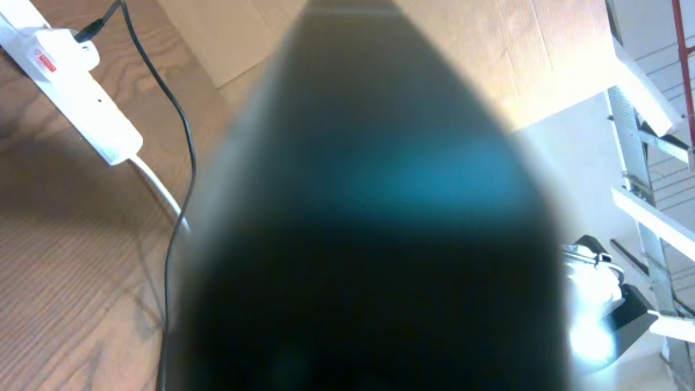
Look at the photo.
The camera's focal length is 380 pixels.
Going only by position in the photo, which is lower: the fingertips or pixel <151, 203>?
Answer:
The fingertips
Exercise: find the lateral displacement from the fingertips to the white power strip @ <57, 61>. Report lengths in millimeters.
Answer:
Left: 290 mm
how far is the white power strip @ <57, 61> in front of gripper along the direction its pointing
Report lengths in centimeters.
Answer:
34.1 cm
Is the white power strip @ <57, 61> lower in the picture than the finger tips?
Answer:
No
